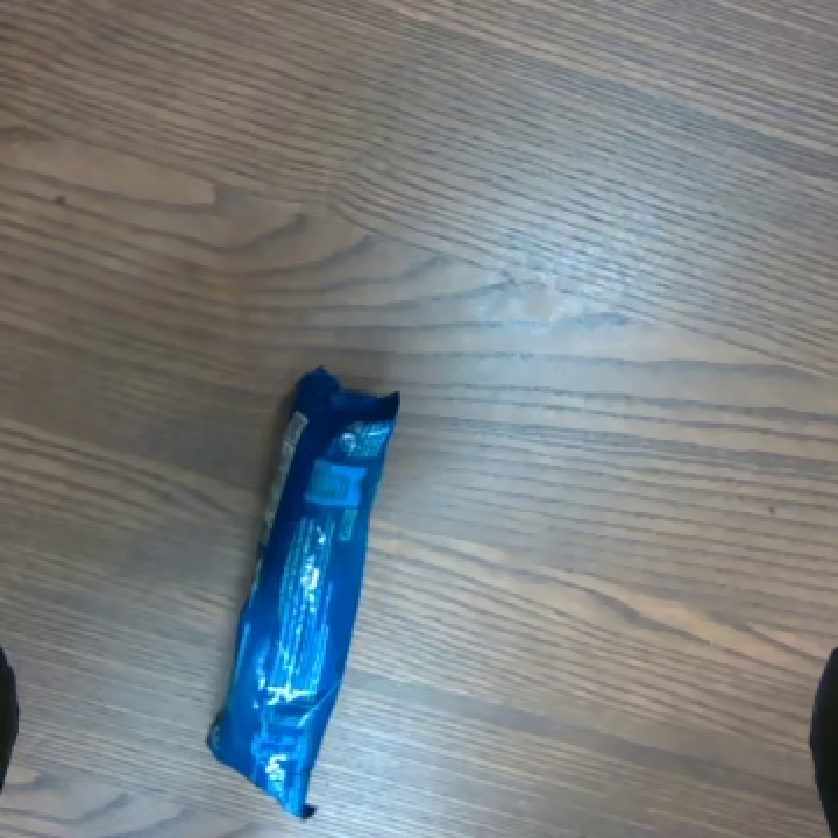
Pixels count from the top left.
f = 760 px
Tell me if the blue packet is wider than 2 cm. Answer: Yes.
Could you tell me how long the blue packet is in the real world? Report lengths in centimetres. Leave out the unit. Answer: 17.2
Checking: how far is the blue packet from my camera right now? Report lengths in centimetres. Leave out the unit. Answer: 30.6
